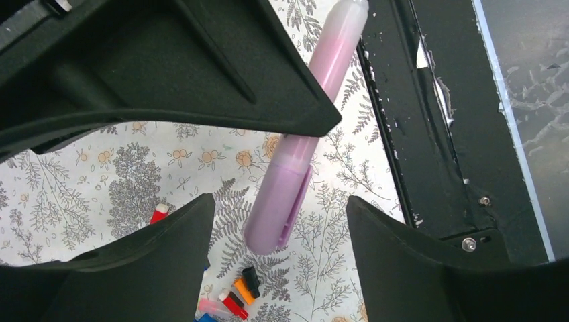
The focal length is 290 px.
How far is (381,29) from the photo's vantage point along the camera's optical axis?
1.023ft

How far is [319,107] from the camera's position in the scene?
106mm

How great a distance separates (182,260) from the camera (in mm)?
101

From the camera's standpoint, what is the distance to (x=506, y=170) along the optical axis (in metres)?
0.303

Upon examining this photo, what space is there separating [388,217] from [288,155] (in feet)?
0.149

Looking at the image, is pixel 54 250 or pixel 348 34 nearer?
pixel 348 34

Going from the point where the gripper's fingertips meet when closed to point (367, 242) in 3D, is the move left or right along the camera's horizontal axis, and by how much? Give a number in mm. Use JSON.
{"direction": "right", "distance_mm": 34}

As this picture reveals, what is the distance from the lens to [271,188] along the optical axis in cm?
12.1

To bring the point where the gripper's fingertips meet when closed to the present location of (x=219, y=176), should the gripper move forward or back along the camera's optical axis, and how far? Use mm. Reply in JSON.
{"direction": "forward", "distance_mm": 186}

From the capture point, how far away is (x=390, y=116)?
315mm

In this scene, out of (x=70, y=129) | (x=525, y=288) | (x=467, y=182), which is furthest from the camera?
(x=467, y=182)

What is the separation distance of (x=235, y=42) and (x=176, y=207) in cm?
28.8

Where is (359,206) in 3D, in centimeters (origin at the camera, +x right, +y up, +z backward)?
(3.2, -1.8, -12.5)

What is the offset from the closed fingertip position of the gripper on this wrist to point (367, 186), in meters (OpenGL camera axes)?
(0.093, -0.007, -0.171)

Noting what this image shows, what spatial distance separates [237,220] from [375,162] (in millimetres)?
169

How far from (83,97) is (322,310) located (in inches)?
12.92

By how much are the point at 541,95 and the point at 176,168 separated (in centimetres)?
40.5

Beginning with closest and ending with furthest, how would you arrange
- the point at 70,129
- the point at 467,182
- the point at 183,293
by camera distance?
the point at 70,129, the point at 183,293, the point at 467,182

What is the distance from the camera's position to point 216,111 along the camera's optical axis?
0.095m

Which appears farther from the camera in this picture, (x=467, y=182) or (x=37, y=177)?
(x=37, y=177)

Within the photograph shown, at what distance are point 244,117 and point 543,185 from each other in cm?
35.2

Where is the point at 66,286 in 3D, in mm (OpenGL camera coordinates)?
(-37, -21, -48)

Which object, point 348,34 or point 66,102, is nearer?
point 66,102

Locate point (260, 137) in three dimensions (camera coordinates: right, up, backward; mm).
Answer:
(-29, 30, -329)

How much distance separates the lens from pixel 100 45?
0.266 ft

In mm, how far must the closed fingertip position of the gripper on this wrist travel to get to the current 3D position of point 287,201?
28

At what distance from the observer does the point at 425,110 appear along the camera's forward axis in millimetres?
311
